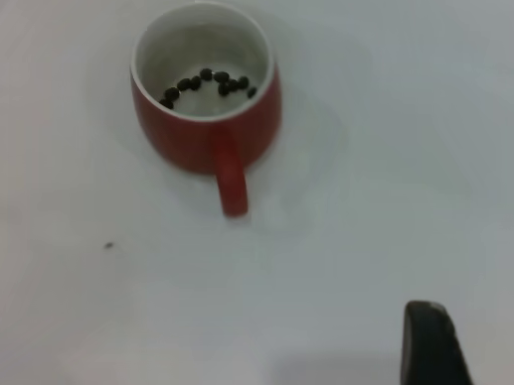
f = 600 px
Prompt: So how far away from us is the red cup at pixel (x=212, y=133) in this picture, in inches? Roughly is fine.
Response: 13 inches

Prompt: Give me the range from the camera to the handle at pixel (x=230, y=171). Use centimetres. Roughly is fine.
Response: 35 centimetres

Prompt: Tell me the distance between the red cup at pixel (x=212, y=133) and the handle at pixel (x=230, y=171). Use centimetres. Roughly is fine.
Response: 3 centimetres

